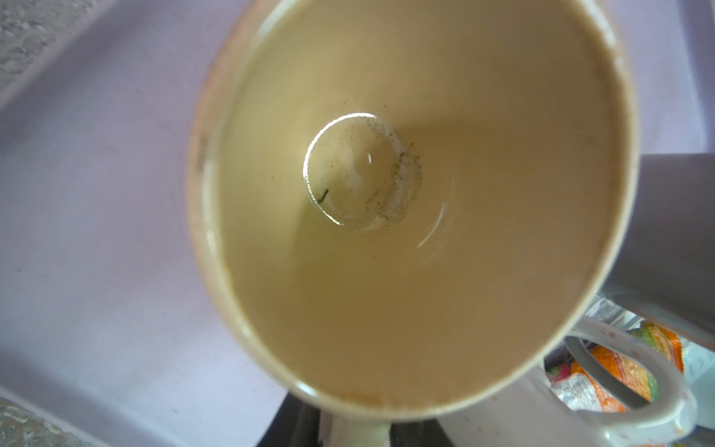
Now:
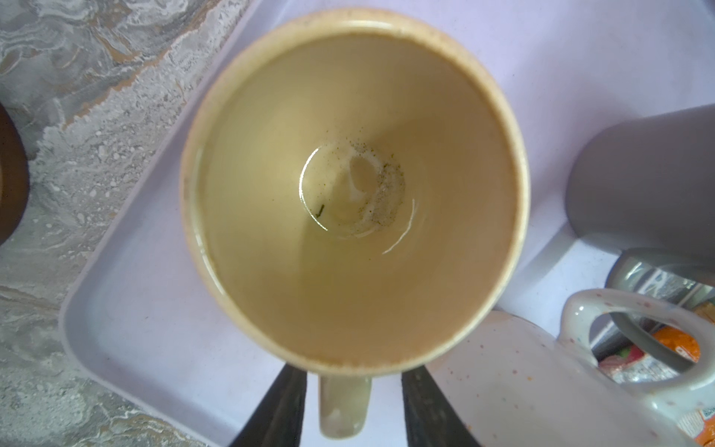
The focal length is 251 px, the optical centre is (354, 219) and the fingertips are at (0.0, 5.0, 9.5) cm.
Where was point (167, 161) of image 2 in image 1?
[81, 57]
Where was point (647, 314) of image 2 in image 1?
[608, 343]
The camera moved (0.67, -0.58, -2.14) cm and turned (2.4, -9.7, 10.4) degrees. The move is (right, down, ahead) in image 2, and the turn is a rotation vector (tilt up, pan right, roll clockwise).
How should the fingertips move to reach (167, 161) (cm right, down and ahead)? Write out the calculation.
In image 1: (81, 57)
Lens distortion: small, but non-square pixels can throw off triangulation
Depth ≈ 13.2 cm
Right of the camera ≈ -9.9 cm
Down from the camera ≈ -2.8 cm
Offset = (right, down, depth) - fingertips = (-9.9, -2.8, 13.2) - (0.0, 5.0, 9.5) = (-9.9, -7.8, 3.7) cm
Would closing now pinch that exact spot? no
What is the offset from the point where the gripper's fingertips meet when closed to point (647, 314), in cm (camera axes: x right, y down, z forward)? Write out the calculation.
In image 1: (608, 343)
Lens distortion: small
Corrected for the turn = (608, 343) rotated by (-2.4, 9.7, -10.4) degrees = (747, 323)
Shift in x = 747 - 647 = 100 px
Pixels from centre = 747 - 354 = 393 px
Depth = (focal length · move right - pixels from centre · move ahead) / shift = (251 · 0.67 - 393 · (-2.14)) / 100 = (168.17 - (-841.02)) / 100 = 1009.19 / 100 = 10.1 cm
Right of the camera ≈ 11.8 cm
Down from the camera ≈ 3.6 cm
Offset = (right, down, depth) - fingertips = (11.8, 3.6, 10.1) - (0.0, 5.0, 9.5) = (11.8, -1.4, 0.6) cm
Would closing now pinch that exact spot? no
